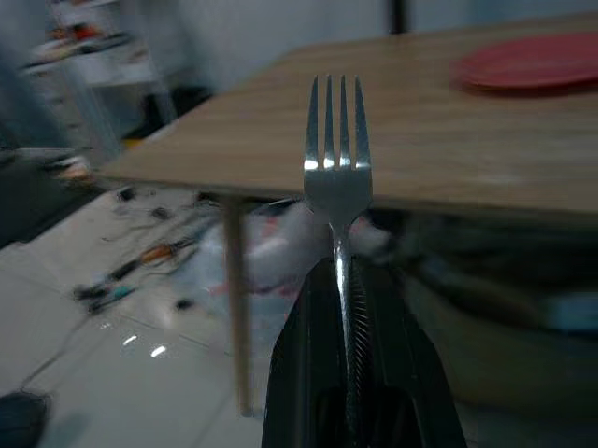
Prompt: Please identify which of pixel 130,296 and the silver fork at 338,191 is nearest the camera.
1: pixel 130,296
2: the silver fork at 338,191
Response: 2

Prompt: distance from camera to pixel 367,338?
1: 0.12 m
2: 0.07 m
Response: 2

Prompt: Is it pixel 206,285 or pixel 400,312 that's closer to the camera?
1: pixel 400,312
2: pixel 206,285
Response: 1

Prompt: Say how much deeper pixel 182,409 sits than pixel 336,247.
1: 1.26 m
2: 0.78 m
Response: 2

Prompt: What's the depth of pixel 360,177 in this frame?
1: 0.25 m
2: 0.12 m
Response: 2

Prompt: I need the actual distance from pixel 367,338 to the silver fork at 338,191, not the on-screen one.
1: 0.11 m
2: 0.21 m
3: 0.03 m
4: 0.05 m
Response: 4

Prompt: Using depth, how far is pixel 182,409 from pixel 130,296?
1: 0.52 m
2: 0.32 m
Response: 1

